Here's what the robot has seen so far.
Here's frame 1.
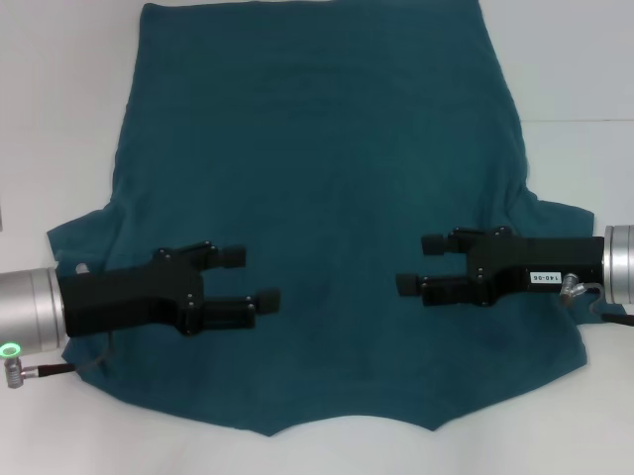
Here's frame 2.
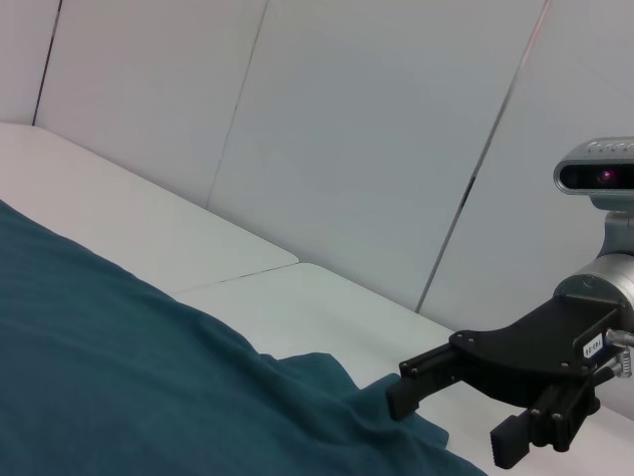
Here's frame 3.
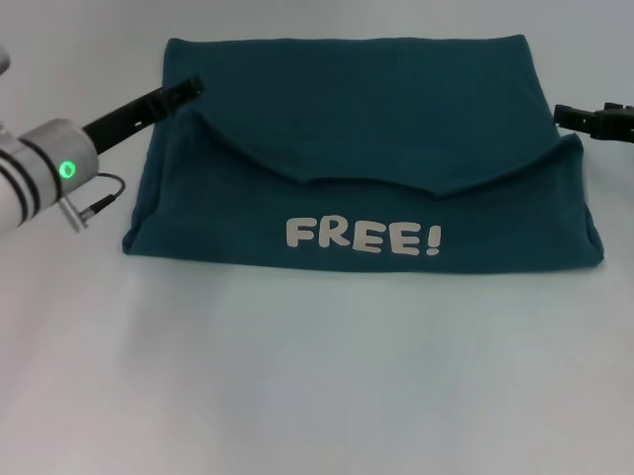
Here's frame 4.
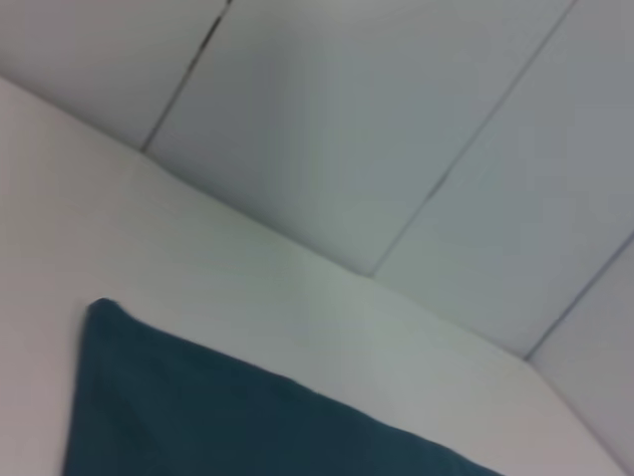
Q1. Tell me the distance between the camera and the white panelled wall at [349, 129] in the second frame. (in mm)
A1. 893 mm

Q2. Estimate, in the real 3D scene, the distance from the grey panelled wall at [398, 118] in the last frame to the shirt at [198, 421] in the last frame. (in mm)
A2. 580 mm

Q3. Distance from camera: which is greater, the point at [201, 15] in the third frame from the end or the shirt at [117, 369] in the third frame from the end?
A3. the point at [201, 15] in the third frame from the end

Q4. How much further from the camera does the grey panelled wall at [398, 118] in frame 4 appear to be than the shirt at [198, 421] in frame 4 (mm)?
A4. 465 mm

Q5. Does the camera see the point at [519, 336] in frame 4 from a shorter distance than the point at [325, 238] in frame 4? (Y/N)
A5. N

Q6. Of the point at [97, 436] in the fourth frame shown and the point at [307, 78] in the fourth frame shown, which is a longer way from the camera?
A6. the point at [307, 78] in the fourth frame shown

